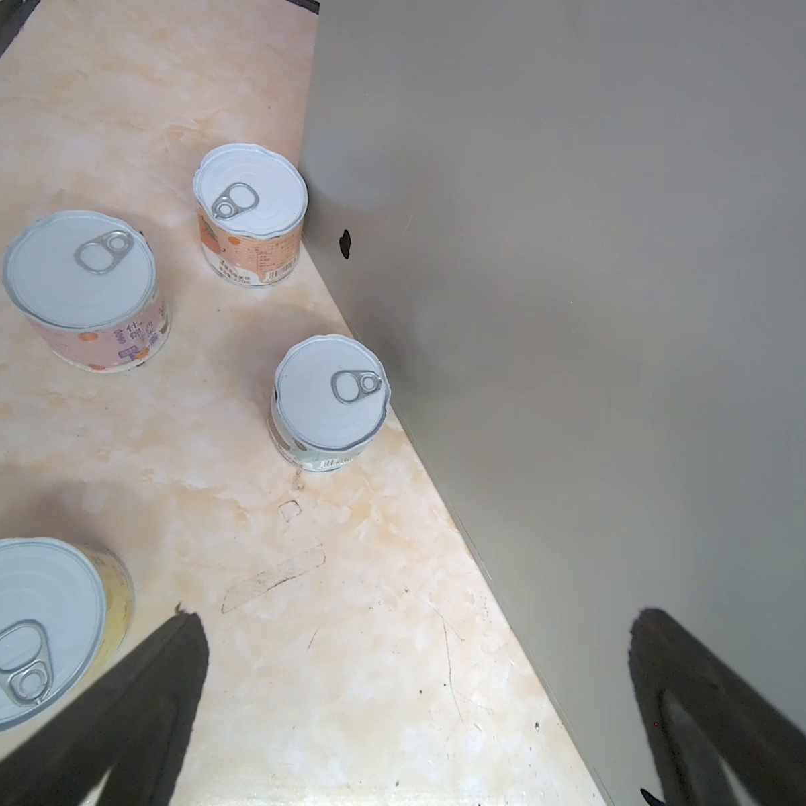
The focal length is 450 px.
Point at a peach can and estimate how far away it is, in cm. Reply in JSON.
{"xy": [252, 191], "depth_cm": 31.3}
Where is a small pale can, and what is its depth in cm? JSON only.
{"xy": [81, 287], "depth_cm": 25.7}
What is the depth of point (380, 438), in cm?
35.0
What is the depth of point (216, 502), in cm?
29.8
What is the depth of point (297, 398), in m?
0.278
